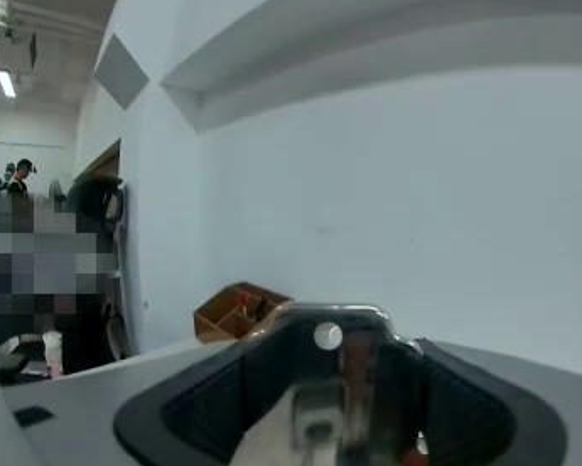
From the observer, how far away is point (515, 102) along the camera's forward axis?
265 mm

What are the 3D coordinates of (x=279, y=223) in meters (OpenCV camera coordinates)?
(-0.029, -0.022, 0.619)

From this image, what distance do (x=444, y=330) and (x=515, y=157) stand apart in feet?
1.002

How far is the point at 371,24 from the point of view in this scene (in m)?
0.405

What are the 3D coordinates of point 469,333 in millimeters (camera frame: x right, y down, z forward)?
(290, 173, 345)

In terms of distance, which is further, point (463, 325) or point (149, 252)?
point (149, 252)

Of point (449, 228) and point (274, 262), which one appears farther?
point (274, 262)

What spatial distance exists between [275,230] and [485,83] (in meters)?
0.531

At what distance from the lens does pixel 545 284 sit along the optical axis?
26.2cm

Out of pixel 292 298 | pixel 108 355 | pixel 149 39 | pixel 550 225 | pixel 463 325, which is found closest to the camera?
pixel 550 225

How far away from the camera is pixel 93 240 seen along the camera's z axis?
721 millimetres

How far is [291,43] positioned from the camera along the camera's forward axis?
52.8 cm

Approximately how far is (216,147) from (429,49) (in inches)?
25.80

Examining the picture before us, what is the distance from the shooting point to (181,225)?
87.0cm

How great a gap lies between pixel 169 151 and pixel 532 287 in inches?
39.67

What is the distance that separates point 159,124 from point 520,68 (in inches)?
37.69

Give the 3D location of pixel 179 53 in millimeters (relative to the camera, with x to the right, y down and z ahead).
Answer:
(-344, -518, 637)

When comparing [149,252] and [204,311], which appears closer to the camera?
[204,311]

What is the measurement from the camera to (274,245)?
25.07 inches

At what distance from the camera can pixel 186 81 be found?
748 millimetres

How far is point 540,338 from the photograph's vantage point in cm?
26.6

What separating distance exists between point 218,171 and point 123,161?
0.460 m

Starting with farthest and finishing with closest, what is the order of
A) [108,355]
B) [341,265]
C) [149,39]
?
[108,355]
[149,39]
[341,265]
